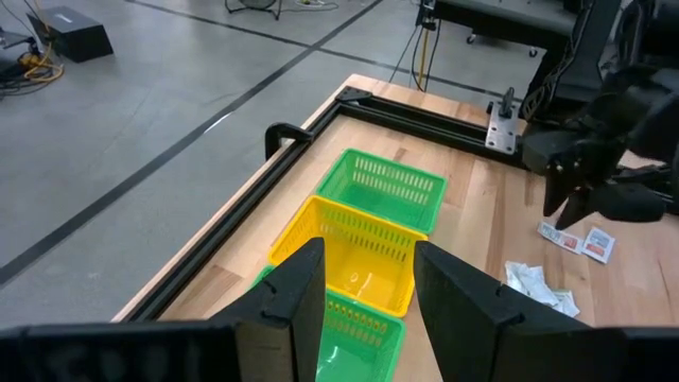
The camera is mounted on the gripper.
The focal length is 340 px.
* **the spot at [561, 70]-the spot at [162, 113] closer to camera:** The spot at [561, 70].
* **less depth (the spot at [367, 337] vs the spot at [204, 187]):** The spot at [367, 337].
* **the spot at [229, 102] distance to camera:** 7.5 ft.
